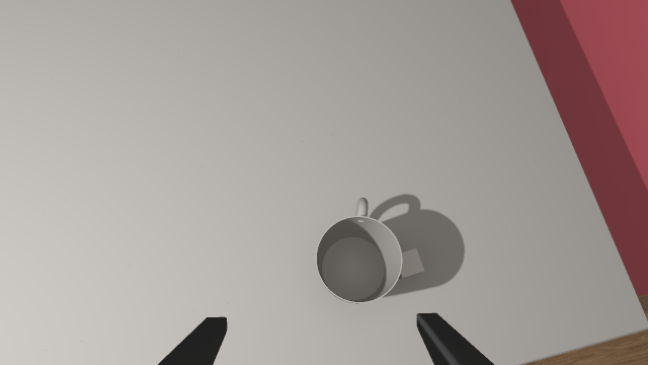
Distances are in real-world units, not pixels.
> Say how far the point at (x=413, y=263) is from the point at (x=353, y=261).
67 mm.
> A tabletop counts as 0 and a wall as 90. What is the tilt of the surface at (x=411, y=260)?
0°.
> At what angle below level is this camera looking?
75°.
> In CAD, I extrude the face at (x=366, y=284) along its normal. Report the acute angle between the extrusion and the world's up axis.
0°.
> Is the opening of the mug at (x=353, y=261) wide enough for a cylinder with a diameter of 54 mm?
Yep.
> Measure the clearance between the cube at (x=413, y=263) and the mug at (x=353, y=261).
8 mm.
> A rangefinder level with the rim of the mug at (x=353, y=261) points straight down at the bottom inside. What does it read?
103 mm.
